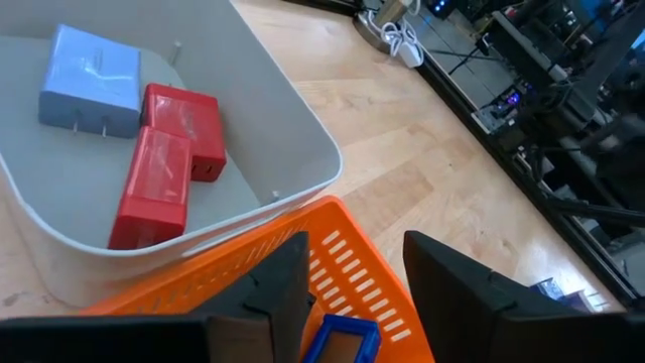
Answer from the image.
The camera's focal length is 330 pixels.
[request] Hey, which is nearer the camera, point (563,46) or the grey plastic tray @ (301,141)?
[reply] the grey plastic tray @ (301,141)
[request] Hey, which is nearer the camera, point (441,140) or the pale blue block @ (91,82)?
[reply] the pale blue block @ (91,82)
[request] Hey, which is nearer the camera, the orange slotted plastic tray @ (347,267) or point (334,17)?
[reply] the orange slotted plastic tray @ (347,267)
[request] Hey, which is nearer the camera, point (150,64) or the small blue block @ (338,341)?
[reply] the small blue block @ (338,341)
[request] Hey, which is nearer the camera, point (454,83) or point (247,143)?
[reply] point (247,143)
